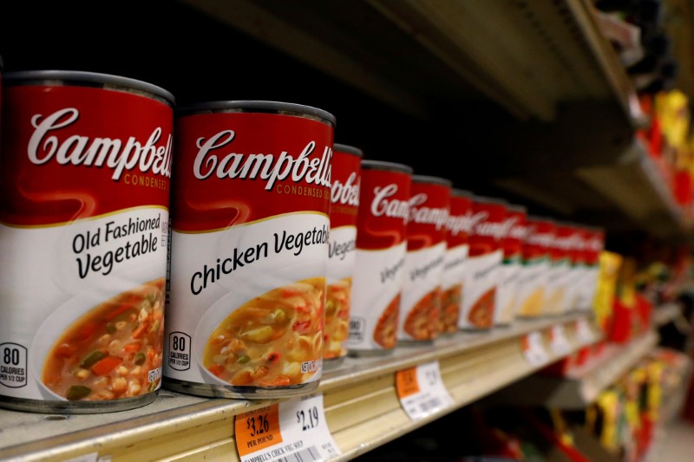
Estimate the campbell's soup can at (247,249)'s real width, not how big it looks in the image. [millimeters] About 55 millimeters.
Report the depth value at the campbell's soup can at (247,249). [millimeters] About 341 millimeters.
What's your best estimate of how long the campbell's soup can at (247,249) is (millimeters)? About 107 millimeters.
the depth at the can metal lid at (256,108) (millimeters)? About 338 millimeters.
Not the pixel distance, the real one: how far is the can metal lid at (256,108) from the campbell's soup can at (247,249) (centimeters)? About 5.0 centimeters.
